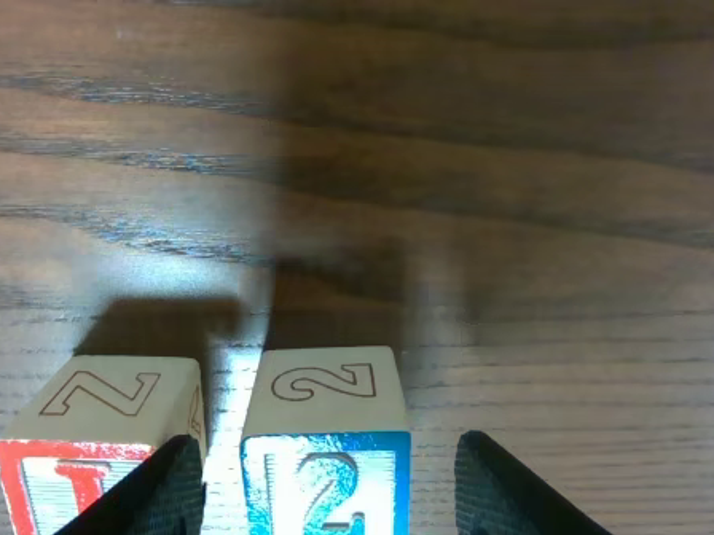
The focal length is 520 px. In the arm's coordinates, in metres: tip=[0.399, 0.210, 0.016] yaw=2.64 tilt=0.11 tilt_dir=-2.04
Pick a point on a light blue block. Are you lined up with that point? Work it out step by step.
Light blue block: at (329, 488)
Where the gripper would land: (320, 474)
Gap right in the image ≈ 0.001 m
Gap up in the image ≈ 0.000 m
Image right, in the arm's axes = (cos(yaw), sin(yaw)) = (cos(2.64), sin(2.64)) = (-0.877, 0.481)
Image up, in the arm's axes = (-sin(yaw), cos(yaw)) = (-0.481, -0.877)
Move = gap right × image right + gap up × image up = 0.001 × (-0.877, 0.481) + 0.000 × (-0.481, -0.877) = (-0.001, 0.000) m
Goal = tip + move = (0.399, 0.210) + (-0.001, 0.000) = (0.398, 0.210) m
Distance to move = √((-0.001)² + 0.000²) = 0.001 m
Lined up (within 0.02 m)? 0.001 < 0.02, so yes
